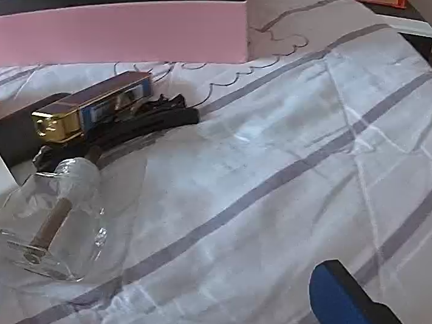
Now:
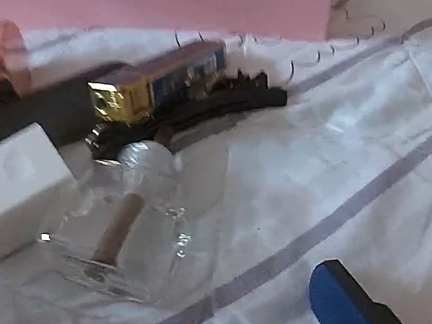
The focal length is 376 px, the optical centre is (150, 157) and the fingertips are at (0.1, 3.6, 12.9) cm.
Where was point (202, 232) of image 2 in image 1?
[119, 226]
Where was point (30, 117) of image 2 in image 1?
out of view
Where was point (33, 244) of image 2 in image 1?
out of view
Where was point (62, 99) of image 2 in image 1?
[17, 127]
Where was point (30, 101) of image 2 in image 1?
out of view
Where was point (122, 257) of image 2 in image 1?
[53, 247]
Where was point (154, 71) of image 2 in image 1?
[86, 101]
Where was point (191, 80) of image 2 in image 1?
[120, 106]
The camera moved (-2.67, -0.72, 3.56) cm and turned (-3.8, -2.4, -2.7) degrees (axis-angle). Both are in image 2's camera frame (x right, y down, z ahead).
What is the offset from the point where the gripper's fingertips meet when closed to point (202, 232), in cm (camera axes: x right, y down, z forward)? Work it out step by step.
In image 1: (119, 226)
Lens distortion: small
Corrected for the turn = (119, 226) rotated by (3.8, 2.4, 2.7) degrees = (132, 199)
Parallax in x = 132 − 202 = -70 px
Pixels from centre = 132 − 150 = -18 px
Depth = (focal length × move right − pixels from centre × move ahead) ÷ parallax = (376 × (-2.67) − (-18) × 3.56) ÷ (-70) = (-1003.92 − (-64.08)) ÷ (-70) = -939.84 ÷ (-70) = 13.4 cm
Right of the camera = (x − centre x) × depth ÷ focal length = (202 − 150) × 13.4 ÷ 376 = 1.9 cm
Down from the camera = (y − centre y) × depth ÷ focal length = (232 − 157) × 13.4 ÷ 376 = 2.7 cm
From the fingertips = (right, down, depth) − fingertips = (1.9, 2.7, 13.4) − (0.1, 3.6, 12.9) = (1.8, -0.9, 0.5) cm
Between the fingers? maybe
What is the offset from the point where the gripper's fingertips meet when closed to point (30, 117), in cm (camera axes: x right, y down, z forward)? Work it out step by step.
In image 1: out of view, so can't triangulate
Depth by eye ≈ 17.1 cm
Right of the camera ≈ -5.7 cm
Down from the camera ≈ -1.9 cm
From the fingertips = (right, down, depth) − fingertips = (-5.7, -1.9, 17.1) − (0.1, 3.6, 12.9) = (-5.8, -5.5, 4.2) cm
Between the fingers? no
